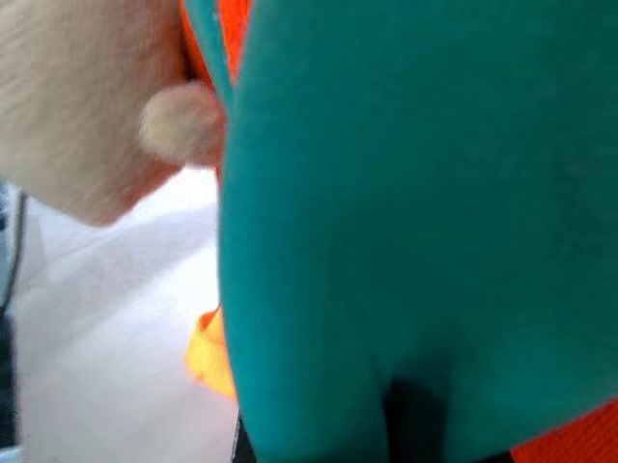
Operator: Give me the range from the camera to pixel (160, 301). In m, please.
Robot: 0.296 metres.
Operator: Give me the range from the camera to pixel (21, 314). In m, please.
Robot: 0.320 metres.
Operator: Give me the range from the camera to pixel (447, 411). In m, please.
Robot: 0.062 metres.
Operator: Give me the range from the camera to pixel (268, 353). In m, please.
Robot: 0.054 metres.
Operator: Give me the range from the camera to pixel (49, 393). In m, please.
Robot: 0.266 metres.
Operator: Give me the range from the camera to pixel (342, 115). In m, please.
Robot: 0.046 metres.
